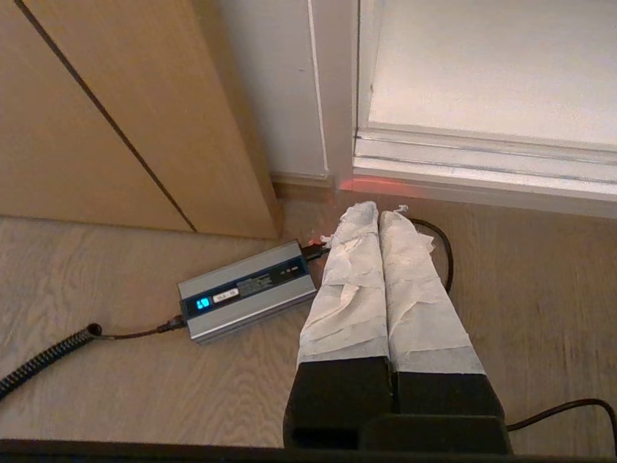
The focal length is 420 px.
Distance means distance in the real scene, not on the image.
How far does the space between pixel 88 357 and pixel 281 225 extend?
1.264 feet

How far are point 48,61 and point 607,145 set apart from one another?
33.02 inches

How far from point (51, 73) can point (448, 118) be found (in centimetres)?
61.3

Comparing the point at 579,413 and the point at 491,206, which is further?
the point at 491,206

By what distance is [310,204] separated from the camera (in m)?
0.799

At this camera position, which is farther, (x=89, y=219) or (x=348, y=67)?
(x=89, y=219)

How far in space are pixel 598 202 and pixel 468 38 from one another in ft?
1.351

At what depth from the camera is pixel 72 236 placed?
0.800 m

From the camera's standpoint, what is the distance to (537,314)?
67.1cm

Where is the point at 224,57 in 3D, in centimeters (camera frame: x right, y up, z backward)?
(-8.3, 17.4, -42.4)

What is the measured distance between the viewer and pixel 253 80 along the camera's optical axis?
0.560m

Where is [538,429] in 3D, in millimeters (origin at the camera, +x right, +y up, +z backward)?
(345, -298, -600)

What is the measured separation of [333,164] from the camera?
0.732 m

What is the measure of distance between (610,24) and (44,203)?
45.23 inches

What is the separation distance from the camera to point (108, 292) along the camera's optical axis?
2.454 feet

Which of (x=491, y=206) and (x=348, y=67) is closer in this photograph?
(x=348, y=67)

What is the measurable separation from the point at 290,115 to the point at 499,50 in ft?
1.627

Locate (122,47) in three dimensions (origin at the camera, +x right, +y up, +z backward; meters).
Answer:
(-0.173, 0.172, -0.401)

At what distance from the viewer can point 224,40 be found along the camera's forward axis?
1.372 feet

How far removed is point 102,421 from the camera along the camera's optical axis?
2.169ft

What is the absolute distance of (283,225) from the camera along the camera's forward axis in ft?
2.584
